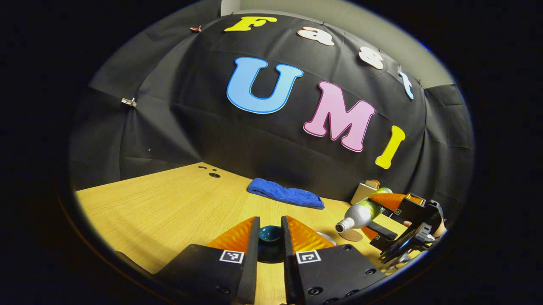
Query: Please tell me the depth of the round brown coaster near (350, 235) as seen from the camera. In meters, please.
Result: Maybe 0.319 meters.
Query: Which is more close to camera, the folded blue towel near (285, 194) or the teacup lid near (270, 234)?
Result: The teacup lid is nearer.
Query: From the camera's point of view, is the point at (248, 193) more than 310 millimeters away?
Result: Yes
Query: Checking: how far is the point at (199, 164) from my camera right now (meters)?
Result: Close to 0.683 meters.
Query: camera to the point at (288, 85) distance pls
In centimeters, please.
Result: It's roughly 59.3 centimeters from the lens.
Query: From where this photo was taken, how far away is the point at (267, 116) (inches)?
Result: Its depth is about 25.1 inches.
